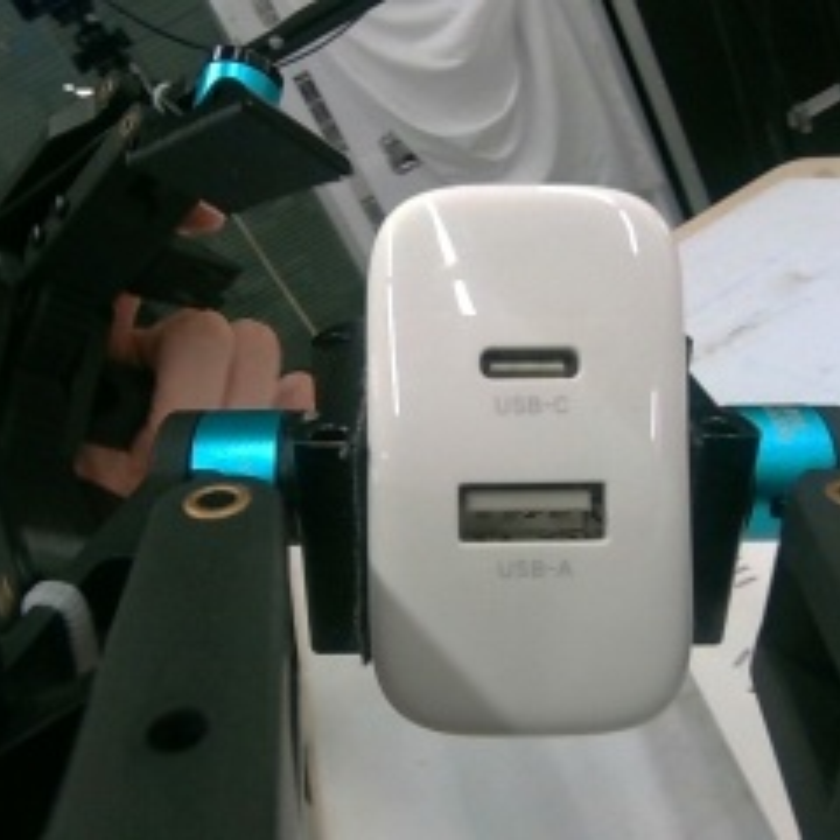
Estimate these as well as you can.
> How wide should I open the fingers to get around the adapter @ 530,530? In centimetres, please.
3.4 cm, roughly.
